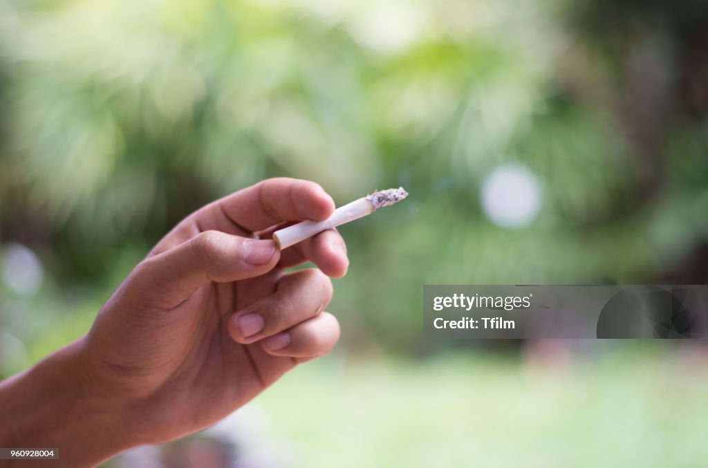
**What's the camera's distance to the surface at [123, 395] (cm)? Format: JSON**
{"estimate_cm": 47.7}

**How far is the ash on cigarette located at [386, 197] from me, looking through this camera (cm)? Format: JSON**
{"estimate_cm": 44.2}

**For this image, determine the depth of the surface at [170, 265]. (Unit: cm) Format: JSON**
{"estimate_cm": 42.0}

**depth of the surface at [72, 357]
(Unit: cm) Format: JSON**
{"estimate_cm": 48.0}

**the depth at the surface at [285, 328] (cm)? Format: JSON**
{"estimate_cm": 45.9}

